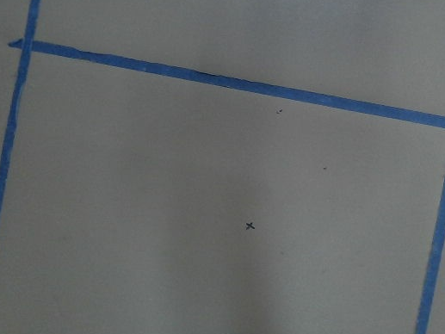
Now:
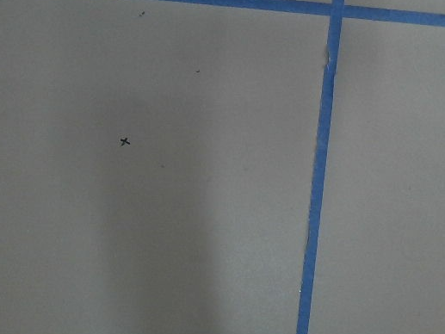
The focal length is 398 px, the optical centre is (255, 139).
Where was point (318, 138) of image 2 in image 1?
[432, 243]
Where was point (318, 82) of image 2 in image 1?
[438, 190]
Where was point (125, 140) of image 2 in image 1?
[250, 225]
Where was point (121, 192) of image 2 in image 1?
[239, 273]
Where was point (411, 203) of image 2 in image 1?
out of view
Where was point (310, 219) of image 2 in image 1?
[418, 321]
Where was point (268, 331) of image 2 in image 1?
out of view
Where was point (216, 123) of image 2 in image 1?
[336, 218]
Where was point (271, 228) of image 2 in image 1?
[379, 325]
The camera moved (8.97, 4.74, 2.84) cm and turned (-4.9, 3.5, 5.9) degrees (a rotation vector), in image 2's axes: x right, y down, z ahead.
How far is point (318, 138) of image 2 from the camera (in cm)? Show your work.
Same point in image 1: (432, 243)
Lens distortion: small
Corrected for the turn = (432, 243) rotated by (4.9, -3.5, -5.9) degrees = (409, 189)
Disparity in x = 409 - 318 = 91 px
Pixels from centre = 409 - 255 = 154 px
Depth = (focal length × move right - pixels from centre × move ahead) / disparity = (398 × 8.97 - 154 × 2.84) / 91 = (3570.06 - 437.36) / 91 = 3132.7 / 91 = 34.4 cm
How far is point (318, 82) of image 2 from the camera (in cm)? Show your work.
Same point in image 1: (438, 190)
Lens distortion: small
Corrected for the turn = (438, 190) rotated by (4.9, -3.5, -5.9) degrees = (411, 138)
Disparity in x = 411 - 318 = 93 px
Pixels from centre = 411 - 255 = 156 px
Depth = (focal length × move right - pixels from centre × move ahead) / disparity = (398 × 8.97 - 156 × 2.84) / 93 = (3570.06 - 443.04) / 93 = 3127.02 / 93 = 33.6 cm
